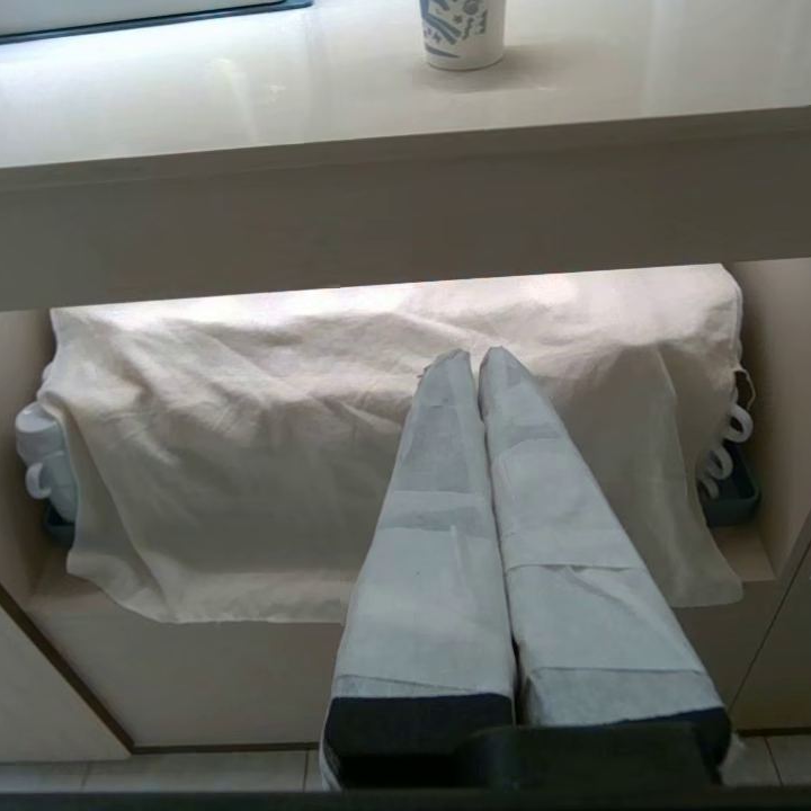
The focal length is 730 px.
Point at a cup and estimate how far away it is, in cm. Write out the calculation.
Location: (470, 41)
Edges: (424, 35), (504, 35)
Apparent size = 504 - 424 = 80 px
Physical size ≈ 5.2 cm
Distance = focal length · physical size / apparent size = 730 · 5.2 / 80 = 47.5 cm
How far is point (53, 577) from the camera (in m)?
0.816
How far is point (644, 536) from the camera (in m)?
0.735
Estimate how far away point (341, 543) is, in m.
0.789
